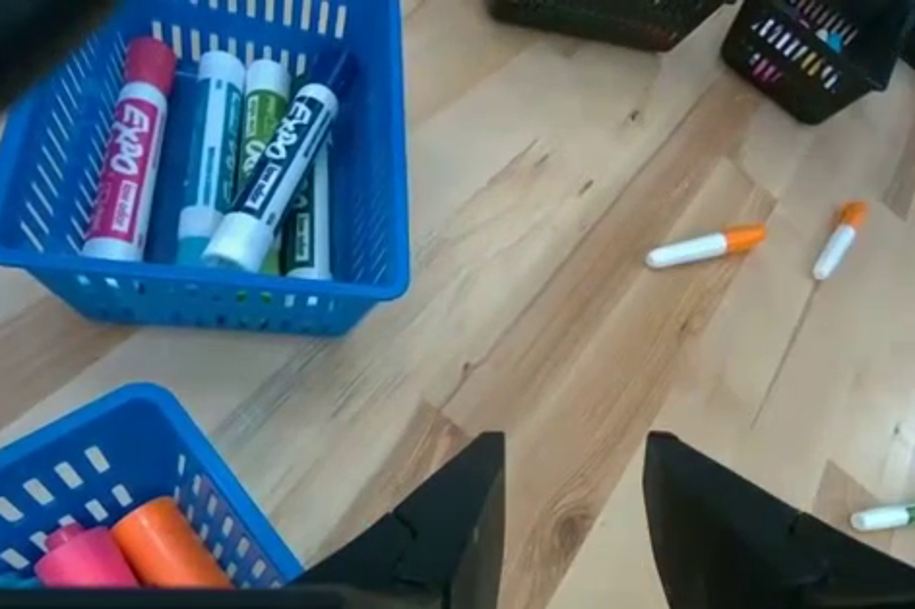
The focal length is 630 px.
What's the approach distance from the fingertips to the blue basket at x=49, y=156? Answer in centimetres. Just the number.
10.4
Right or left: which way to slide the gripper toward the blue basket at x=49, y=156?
left
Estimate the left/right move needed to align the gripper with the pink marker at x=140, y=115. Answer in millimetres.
154 to the left
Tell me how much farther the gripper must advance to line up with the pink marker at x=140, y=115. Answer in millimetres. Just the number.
154
